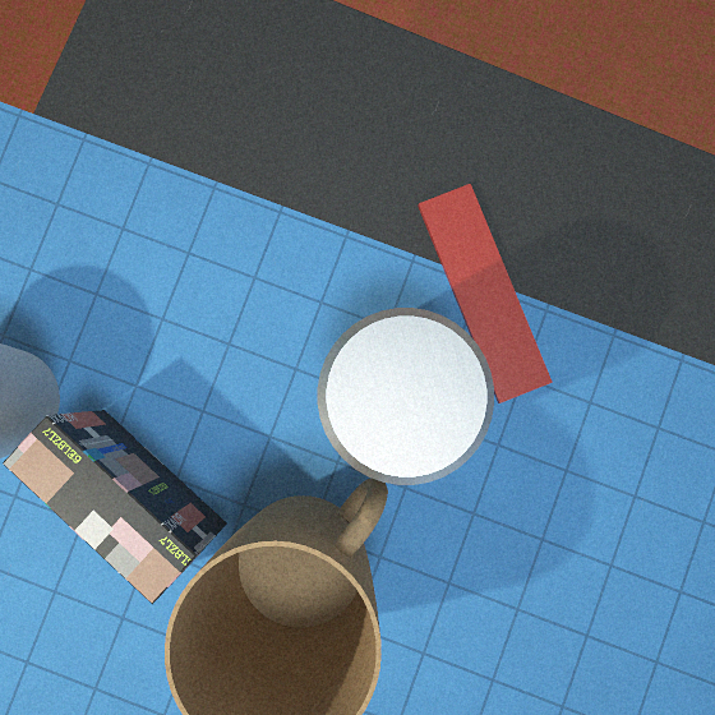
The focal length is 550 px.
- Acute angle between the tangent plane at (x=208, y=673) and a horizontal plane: 89 degrees
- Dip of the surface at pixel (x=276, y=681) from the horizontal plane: 88 degrees
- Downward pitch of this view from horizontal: 87 degrees
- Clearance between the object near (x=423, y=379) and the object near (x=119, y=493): 8.8 centimeters
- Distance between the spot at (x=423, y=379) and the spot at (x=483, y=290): 12.9 centimeters
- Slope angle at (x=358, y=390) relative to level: 0 degrees
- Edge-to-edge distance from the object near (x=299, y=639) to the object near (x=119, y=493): 0.8 centimeters
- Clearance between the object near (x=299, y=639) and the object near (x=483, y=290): 9.1 centimeters
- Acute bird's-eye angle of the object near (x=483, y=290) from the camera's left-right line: 68 degrees
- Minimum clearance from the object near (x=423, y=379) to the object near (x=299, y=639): 0.6 centimeters
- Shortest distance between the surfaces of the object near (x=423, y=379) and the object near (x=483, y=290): 2.1 centimeters
